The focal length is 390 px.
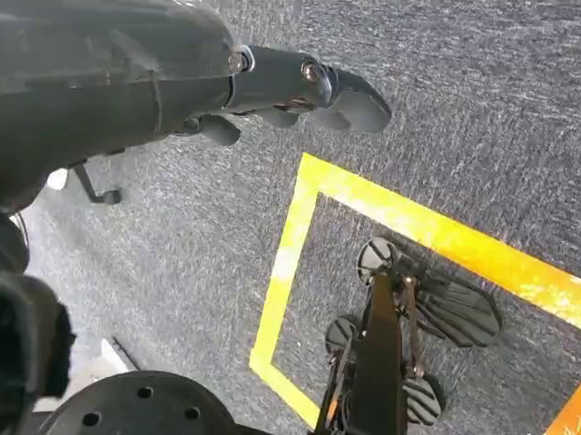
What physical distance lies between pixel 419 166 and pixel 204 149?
0.433m

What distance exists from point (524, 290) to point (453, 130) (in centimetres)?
23.6

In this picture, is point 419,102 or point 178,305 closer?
point 419,102

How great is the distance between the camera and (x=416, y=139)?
1.842 ft

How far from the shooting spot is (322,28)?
60.5 cm

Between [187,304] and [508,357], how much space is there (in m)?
0.663

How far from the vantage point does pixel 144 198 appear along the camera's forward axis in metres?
0.920

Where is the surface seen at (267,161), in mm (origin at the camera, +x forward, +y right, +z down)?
(716, -43, -103)

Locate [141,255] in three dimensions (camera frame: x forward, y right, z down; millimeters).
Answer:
(971, -376, 95)

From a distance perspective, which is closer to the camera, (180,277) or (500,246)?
(500,246)

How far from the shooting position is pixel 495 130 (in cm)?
50.5

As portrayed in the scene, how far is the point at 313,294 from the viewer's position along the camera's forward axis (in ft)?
2.357

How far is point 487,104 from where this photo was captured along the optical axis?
0.505m

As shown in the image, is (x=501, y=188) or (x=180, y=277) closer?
(x=501, y=188)

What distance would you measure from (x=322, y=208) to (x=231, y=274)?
271 mm

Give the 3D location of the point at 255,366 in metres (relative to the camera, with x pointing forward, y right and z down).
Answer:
(0.839, -0.076, 0.324)

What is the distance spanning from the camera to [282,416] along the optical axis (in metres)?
0.823

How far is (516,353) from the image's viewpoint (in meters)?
0.540

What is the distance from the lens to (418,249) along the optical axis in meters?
0.589

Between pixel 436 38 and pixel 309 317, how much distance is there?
0.506 metres

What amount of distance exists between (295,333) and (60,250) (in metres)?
0.851
